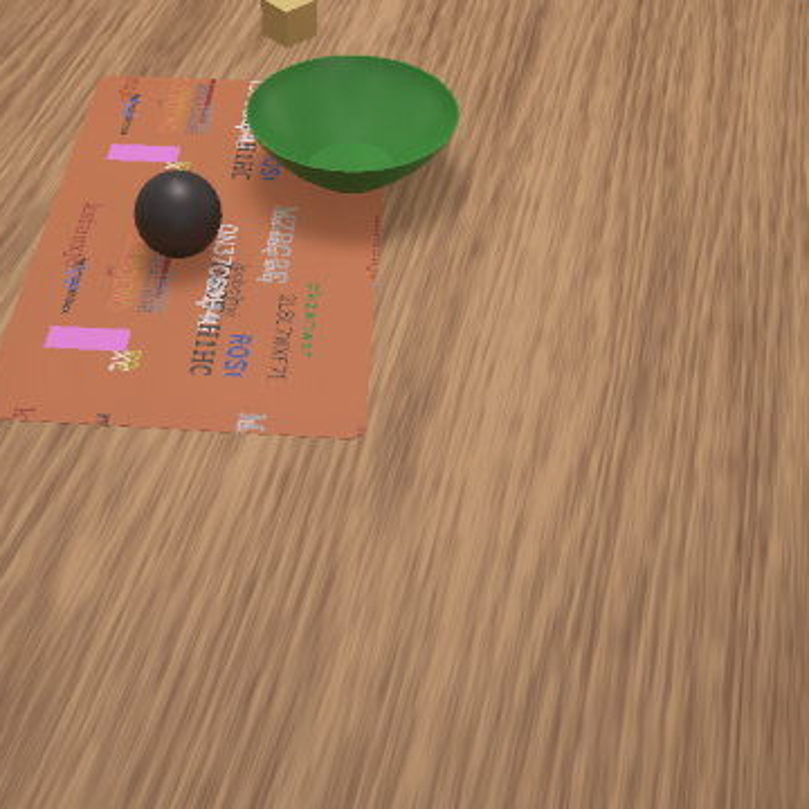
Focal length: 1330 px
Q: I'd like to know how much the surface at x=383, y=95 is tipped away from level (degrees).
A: 48°
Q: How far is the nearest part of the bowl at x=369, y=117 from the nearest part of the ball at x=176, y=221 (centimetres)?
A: 4.1 centimeters
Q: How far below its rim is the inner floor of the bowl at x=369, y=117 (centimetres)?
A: 4.2 centimeters
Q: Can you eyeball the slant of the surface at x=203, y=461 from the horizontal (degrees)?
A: 0°
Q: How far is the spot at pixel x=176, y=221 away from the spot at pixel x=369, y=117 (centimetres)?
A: 18.1 centimeters
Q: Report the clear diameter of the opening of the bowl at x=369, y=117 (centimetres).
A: 12.8 centimeters
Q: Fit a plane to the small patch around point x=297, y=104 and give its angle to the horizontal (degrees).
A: 48°
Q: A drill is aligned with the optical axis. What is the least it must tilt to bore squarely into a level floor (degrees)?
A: 45°
